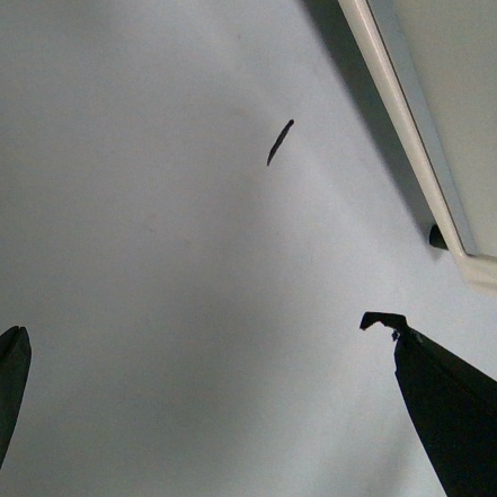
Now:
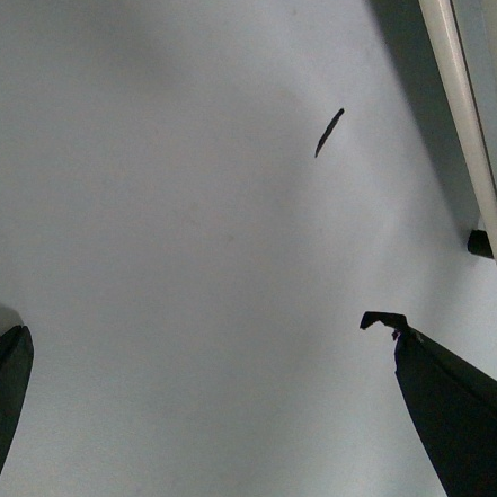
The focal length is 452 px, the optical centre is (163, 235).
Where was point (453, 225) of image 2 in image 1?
[413, 222]
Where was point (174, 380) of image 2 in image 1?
[141, 376]
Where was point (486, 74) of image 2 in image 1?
[416, 86]
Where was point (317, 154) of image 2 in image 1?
[269, 163]
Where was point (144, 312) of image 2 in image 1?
[110, 315]
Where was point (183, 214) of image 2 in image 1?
[141, 224]
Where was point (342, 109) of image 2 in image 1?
[291, 121]
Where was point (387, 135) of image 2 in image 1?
[339, 142]
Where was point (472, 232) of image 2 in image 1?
[433, 227]
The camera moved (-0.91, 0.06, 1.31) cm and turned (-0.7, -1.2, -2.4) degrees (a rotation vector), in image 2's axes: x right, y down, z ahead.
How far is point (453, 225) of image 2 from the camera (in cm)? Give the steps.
Match in image 1: (413, 222)
Lens distortion: small
Without the rotation = (413, 222) rotated by (0.7, 1.2, 2.4) degrees = (426, 227)
Parallax in x = 426 - 453 = -27 px
Pixels from centre = 426 - 163 = 263 px
Depth = (focal length × move right - pixels from centre × move ahead) / parallax = (452 × (-0.91) - 263 × 1.31) / (-27) = (-411.32 - 344.53) / (-27) = -755.85 / (-27) = 28.0 cm
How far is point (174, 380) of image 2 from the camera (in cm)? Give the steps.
Match in image 1: (141, 376)
Lens distortion: small
Without the rotation = (141, 376) rotated by (0.7, 1.2, 2.4) degrees = (145, 369)
Parallax in x = 145 - 174 = -29 px
Pixels from centre = 145 - 163 = -18 px
Depth = (focal length × move right - pixels from centre × move ahead) / parallax = (452 × (-0.91) - (-18) × 1.31) / (-29) = (-411.32 - (-23.58)) / (-29) = -387.74 / (-29) = 13.4 cm
